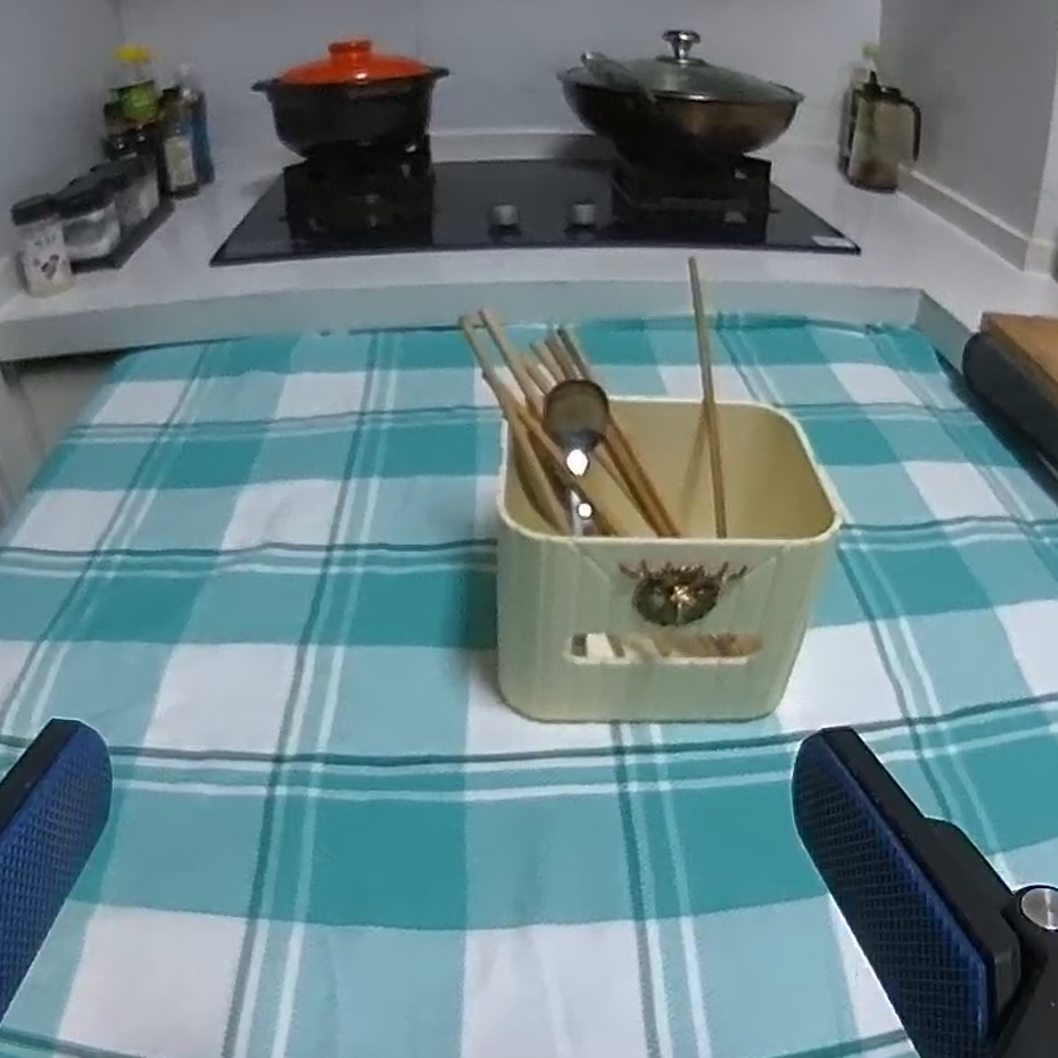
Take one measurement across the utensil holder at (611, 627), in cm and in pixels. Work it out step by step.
Actual size ≈ 17.5 cm
Edge pixels: (668, 399), (668, 720)
Size in pixels = 720 − 399 = 321 px
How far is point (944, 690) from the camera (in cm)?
40.5
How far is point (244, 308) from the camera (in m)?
0.789
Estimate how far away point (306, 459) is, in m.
0.628
